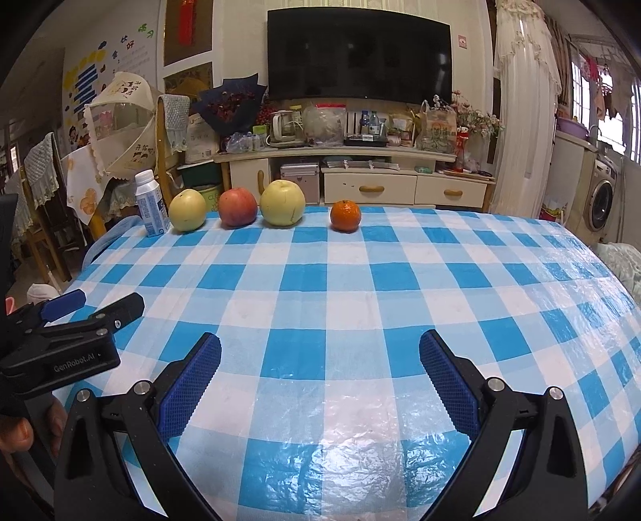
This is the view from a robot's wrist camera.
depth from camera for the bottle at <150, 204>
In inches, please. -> 15.4
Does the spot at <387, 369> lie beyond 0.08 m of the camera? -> yes
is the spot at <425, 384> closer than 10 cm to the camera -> no
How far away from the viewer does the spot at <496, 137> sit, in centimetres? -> 126.9
